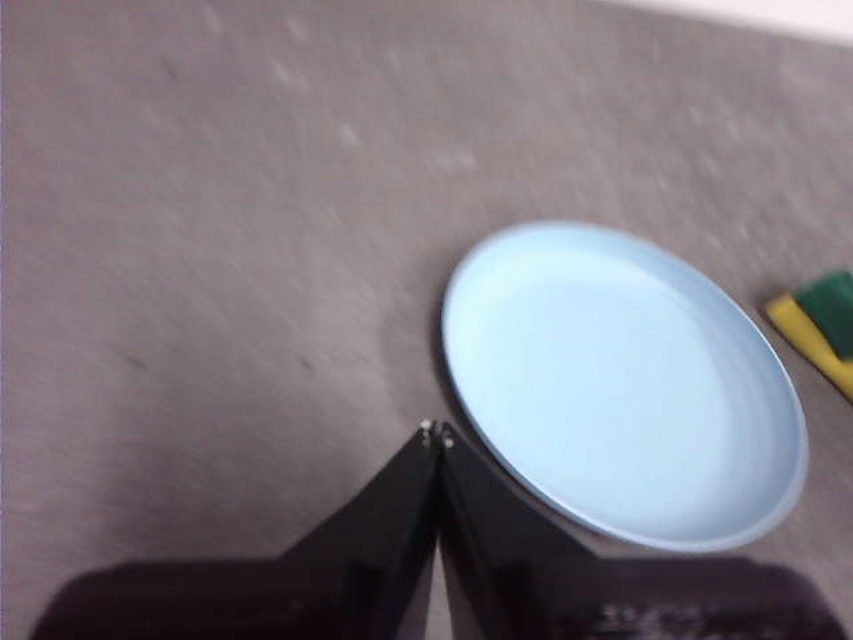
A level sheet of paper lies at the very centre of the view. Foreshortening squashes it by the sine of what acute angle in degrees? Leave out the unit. 48
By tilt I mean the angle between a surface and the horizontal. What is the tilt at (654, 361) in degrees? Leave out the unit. 2
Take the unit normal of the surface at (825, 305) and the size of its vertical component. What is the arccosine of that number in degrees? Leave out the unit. 68
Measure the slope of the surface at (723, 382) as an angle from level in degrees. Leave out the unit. 25
